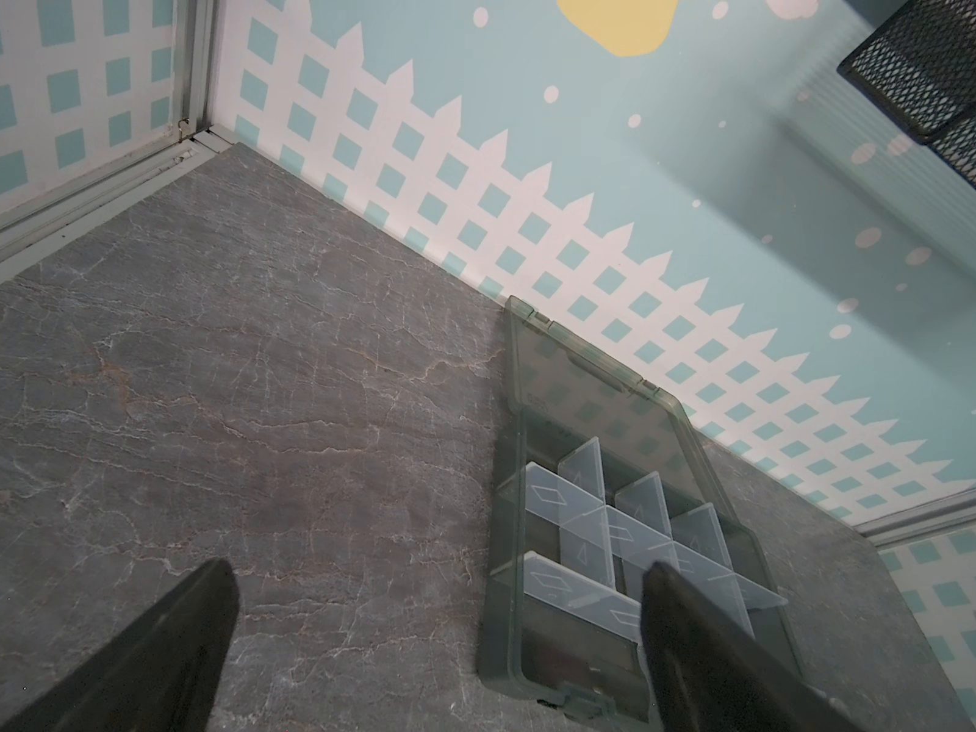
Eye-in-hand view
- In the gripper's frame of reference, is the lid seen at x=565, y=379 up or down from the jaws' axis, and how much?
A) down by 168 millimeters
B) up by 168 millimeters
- A
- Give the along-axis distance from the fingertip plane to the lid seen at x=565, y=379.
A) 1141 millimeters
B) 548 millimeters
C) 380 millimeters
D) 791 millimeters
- C
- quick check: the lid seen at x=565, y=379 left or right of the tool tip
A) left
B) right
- B
